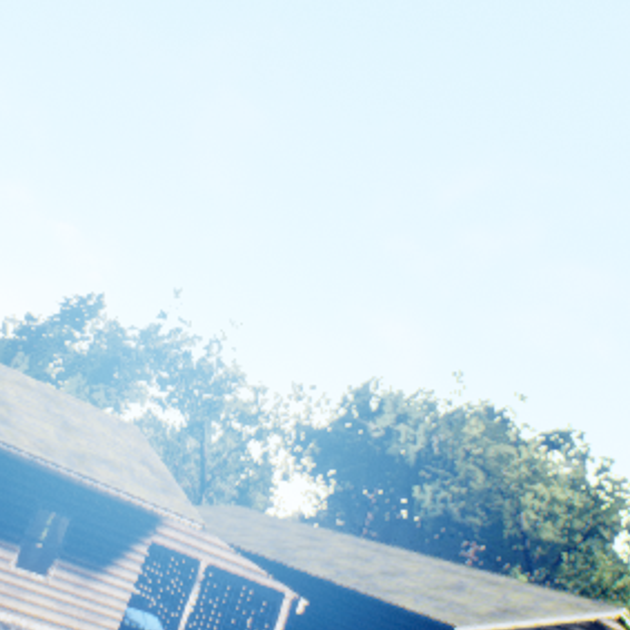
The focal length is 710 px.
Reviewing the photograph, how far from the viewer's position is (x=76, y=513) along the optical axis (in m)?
16.3

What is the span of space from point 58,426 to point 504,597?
1416cm

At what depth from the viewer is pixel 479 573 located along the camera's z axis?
26.2 m

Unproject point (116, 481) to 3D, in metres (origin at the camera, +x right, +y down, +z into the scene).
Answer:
(-4.68, 3.92, 16.01)

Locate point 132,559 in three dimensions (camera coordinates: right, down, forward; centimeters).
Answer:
(-457, 606, 1699)

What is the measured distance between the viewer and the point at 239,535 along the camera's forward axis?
29.5m

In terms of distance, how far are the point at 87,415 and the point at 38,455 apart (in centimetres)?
580

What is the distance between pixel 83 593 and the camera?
53.1 feet

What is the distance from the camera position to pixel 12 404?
17.0 meters

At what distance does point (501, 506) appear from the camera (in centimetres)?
6748

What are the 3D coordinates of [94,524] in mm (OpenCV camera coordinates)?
(-5382, 5083, 16500)

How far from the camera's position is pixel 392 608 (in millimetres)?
22164

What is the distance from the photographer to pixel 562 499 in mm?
69902

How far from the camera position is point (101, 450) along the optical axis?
17.7 metres
